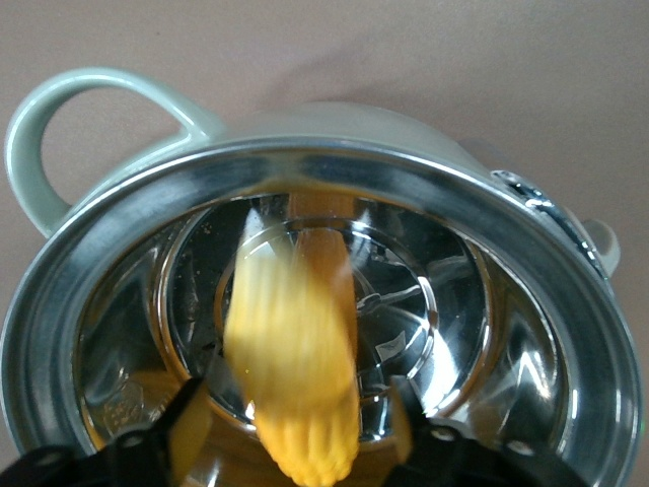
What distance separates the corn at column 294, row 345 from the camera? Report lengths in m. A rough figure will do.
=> 0.15
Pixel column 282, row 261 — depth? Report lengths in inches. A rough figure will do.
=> 6
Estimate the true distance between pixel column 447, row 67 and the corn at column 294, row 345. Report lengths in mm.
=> 168
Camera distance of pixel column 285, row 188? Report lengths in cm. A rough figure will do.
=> 11
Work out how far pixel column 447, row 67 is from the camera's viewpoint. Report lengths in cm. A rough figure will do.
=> 21
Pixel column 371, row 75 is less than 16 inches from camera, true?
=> yes
